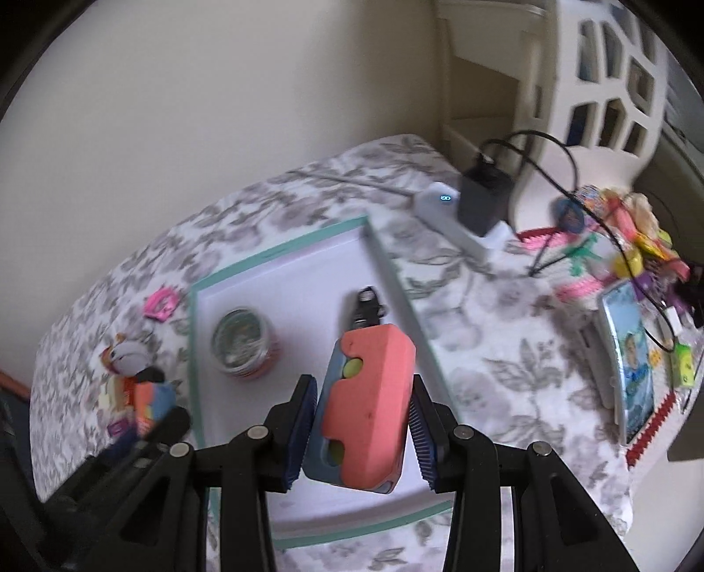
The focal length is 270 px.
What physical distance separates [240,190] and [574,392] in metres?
0.558

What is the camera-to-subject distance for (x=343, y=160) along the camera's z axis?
1.326ft

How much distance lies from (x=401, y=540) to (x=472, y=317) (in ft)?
0.720

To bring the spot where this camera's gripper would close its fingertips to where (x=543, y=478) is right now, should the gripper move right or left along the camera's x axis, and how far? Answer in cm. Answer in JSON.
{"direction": "right", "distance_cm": 5.0}

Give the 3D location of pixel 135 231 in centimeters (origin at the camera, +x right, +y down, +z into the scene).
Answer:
(-44.7, -15.9, 39.5)

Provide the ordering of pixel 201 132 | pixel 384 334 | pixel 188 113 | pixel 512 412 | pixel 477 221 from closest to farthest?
pixel 384 334, pixel 512 412, pixel 477 221, pixel 188 113, pixel 201 132

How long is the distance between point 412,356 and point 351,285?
0.586 feet

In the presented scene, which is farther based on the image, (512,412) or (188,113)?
(188,113)

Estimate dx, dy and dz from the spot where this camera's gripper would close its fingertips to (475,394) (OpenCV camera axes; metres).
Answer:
(0.104, 0.038, 0.086)

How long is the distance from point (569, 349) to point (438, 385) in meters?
0.149

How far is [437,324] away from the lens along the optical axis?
25.2 cm

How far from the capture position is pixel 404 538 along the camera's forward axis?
0.542 feet

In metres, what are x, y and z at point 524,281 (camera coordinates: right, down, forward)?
(0.183, -0.032, 0.256)

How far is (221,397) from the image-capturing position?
24.8 centimetres

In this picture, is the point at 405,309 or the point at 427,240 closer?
the point at 405,309

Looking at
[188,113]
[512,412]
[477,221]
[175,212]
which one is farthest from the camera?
[175,212]

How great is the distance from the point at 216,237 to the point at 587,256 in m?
0.541

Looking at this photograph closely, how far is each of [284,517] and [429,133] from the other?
644 millimetres

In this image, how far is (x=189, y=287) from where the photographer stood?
329 mm

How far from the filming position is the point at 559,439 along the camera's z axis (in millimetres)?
177

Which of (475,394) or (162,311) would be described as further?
(162,311)

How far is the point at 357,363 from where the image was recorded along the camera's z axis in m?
0.112

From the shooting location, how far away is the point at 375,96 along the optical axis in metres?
0.366

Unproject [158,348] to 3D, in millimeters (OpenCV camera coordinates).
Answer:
(-270, 52, 293)

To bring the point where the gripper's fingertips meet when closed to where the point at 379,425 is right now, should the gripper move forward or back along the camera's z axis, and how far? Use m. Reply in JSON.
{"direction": "back", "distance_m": 0.039}

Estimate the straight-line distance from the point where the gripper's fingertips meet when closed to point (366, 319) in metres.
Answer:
0.104

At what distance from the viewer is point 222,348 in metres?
0.240
